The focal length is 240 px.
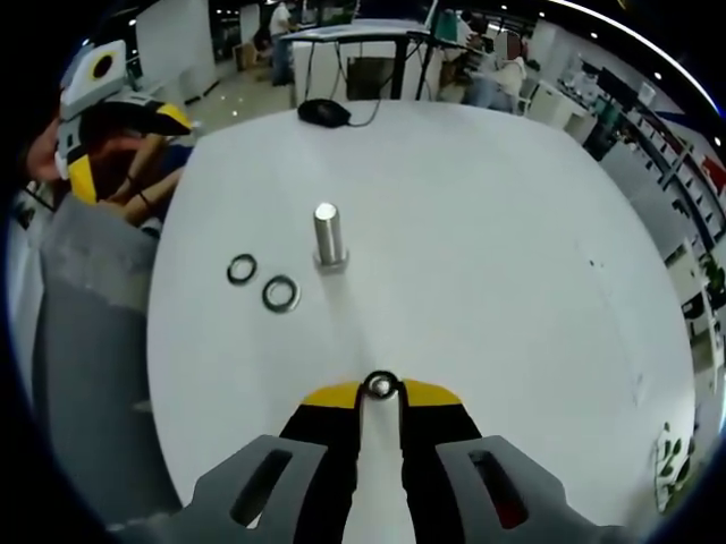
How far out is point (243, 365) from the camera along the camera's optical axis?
0.17 meters

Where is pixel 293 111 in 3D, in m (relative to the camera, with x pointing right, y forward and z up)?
(-0.161, 0.390, 0.339)

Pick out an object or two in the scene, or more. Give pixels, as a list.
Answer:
- small washer [371,387]

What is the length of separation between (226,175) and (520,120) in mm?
760

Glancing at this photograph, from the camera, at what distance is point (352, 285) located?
0.22 m

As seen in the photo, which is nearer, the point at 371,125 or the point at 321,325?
the point at 321,325

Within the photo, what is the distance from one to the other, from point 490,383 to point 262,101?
338.7 centimetres

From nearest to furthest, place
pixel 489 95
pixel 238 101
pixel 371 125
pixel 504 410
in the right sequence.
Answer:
pixel 504 410
pixel 371 125
pixel 489 95
pixel 238 101

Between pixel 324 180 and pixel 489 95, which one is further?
pixel 489 95

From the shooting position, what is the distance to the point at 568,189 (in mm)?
347

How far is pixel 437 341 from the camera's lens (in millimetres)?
195

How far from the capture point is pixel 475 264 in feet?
0.77

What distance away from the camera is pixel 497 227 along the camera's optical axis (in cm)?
26.5

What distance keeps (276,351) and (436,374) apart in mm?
133

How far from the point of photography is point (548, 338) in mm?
199

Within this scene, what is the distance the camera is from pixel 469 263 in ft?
0.77

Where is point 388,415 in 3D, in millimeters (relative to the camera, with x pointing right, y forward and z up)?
(13, 164, -107)

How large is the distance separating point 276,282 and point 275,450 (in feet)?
0.58
